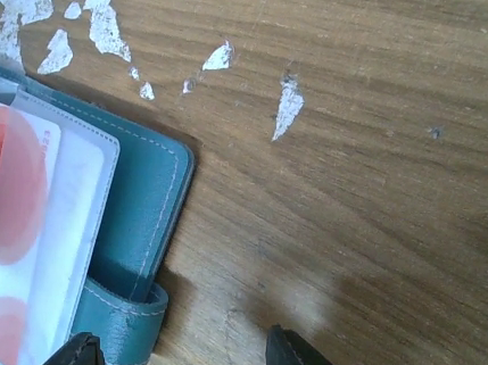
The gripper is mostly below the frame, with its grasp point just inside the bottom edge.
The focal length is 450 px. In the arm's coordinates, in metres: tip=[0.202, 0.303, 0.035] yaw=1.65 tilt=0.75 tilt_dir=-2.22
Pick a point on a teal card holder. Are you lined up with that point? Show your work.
Teal card holder: at (122, 305)
Where the gripper would land if lowered vertically: (240, 331)
Error right in the image ≈ -0.027 m
Error up in the image ≈ 0.007 m
Image right, in the arm's axes = (cos(yaw), sin(yaw)) = (cos(1.65), sin(1.65)) = (-0.079, 0.997)
Image up, in the arm's axes = (-sin(yaw), cos(yaw)) = (-0.997, -0.079)
Move = error right · image right + error up · image up = -0.027 · (-0.079, 0.997) + 0.007 · (-0.997, -0.079) = (-0.005, -0.027) m
Goal = tip + move = (0.202, 0.303) + (-0.005, -0.027) = (0.197, 0.276) m
Distance to move = √((-0.005)² + (-0.027)²) = 0.027 m
Lined up (within 0.02 m)? 0.027 ≥ 0.02, so no
